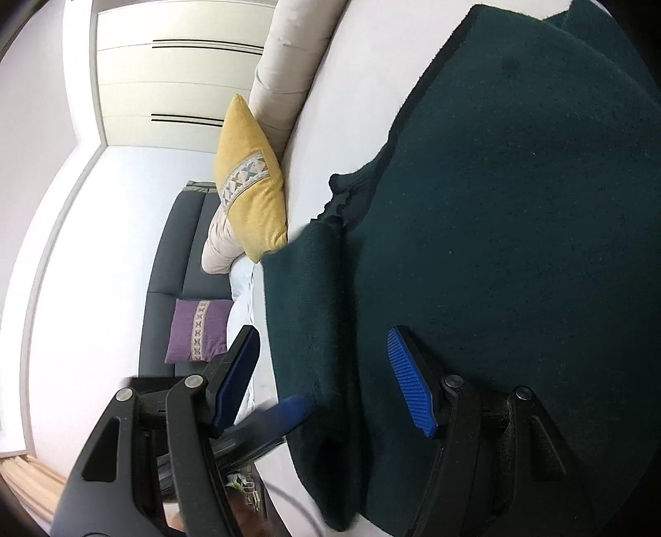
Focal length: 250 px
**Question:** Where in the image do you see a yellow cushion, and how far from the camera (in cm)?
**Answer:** <252, 186>, 55.6 cm

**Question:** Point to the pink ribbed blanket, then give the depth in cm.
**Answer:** pink ribbed blanket not visible

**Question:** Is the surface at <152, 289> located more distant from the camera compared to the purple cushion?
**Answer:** yes

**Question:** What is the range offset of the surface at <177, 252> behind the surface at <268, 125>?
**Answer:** approx. 102.9 cm

